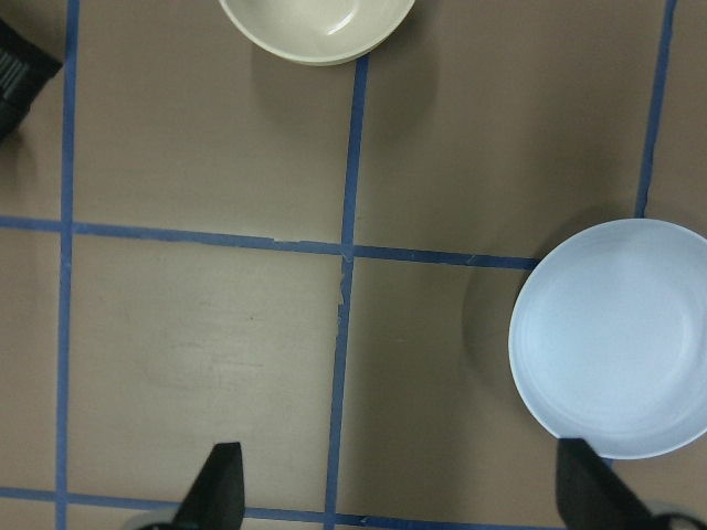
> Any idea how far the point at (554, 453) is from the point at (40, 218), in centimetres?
48.8 centimetres
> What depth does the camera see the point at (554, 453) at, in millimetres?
452 millimetres
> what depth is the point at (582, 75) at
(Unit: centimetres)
42.0 centimetres
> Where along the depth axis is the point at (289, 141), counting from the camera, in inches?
16.8 inches
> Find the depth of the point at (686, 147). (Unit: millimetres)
425 millimetres
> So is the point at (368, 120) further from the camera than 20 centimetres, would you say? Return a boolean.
true
